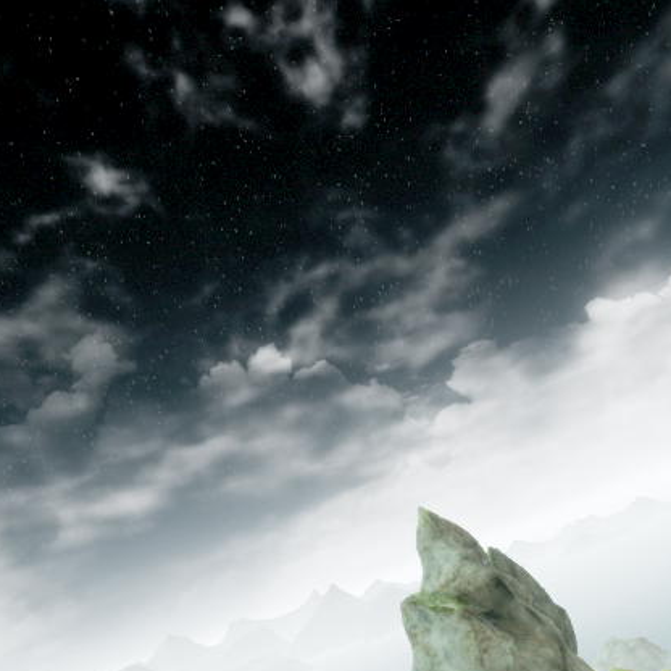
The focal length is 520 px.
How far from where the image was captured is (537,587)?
4859 centimetres

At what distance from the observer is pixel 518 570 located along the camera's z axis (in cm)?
4945

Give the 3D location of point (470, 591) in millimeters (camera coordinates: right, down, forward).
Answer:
(11075, 21563, 38620)

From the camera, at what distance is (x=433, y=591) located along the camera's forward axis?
4008 centimetres

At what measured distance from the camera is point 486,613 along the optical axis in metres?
37.7

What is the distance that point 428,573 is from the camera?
137 ft

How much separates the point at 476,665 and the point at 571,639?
1631 centimetres

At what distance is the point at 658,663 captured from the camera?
6415cm

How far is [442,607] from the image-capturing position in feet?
126

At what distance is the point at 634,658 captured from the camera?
66.0m

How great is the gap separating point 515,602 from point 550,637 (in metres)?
3.49

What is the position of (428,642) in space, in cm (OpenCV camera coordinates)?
(756, 2534, 3784)

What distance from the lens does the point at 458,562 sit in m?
40.5

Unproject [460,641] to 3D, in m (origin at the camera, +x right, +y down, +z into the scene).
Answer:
(9.79, 24.38, 36.40)
